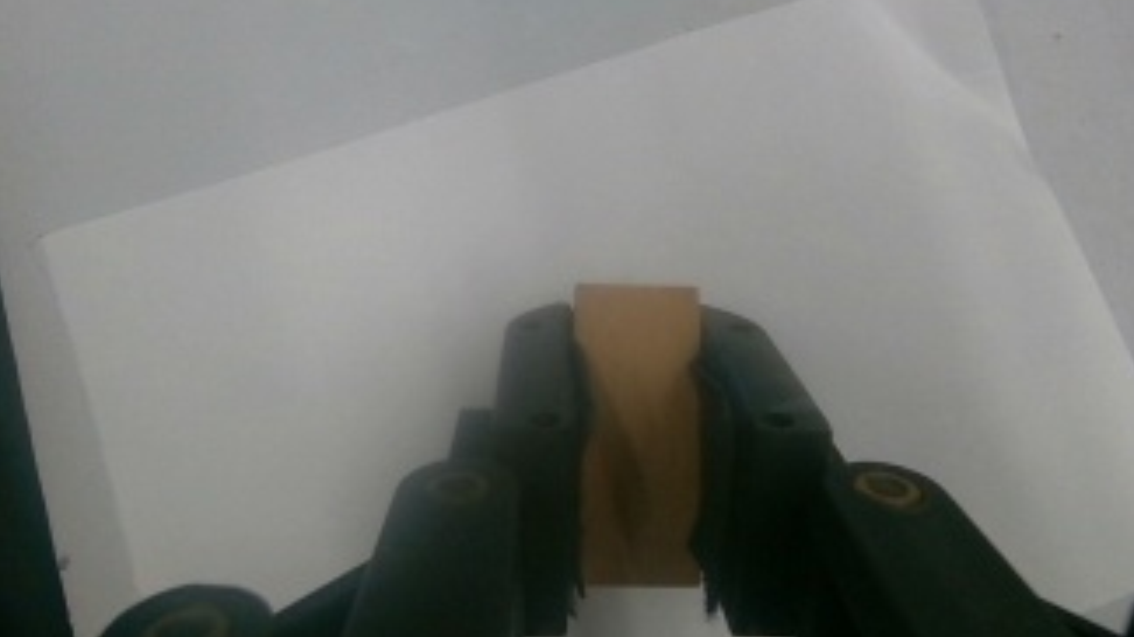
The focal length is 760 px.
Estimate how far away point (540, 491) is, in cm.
7.6
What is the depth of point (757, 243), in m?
0.117
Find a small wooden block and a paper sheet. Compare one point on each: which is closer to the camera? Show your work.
Small wooden block: pixel (635, 323), depth ~ 9.2 cm
Paper sheet: pixel (782, 162), depth ~ 11.9 cm
Compare the depths: 9.2 < 11.9
Answer: small wooden block
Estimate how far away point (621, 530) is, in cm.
8.9
